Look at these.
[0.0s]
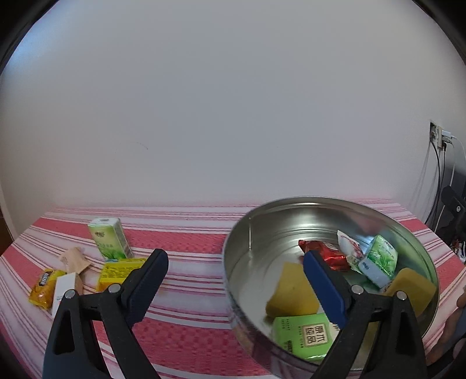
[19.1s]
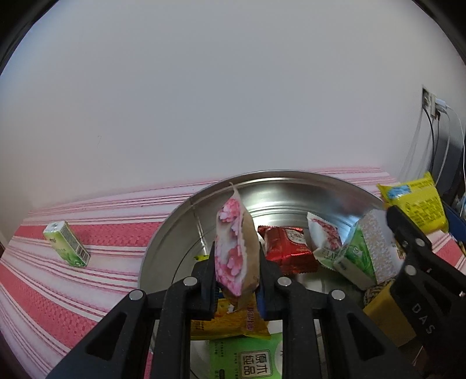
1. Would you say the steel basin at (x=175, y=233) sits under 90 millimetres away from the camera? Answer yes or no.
no
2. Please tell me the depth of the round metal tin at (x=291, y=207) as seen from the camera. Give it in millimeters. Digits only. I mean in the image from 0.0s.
276
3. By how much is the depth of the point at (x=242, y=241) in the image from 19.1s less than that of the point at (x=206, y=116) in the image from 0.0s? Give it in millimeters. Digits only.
256
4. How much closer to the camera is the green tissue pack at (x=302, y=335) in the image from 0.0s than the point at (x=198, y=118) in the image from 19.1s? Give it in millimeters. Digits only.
180
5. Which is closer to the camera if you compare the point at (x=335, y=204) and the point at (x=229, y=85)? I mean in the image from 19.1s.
point at (x=335, y=204)
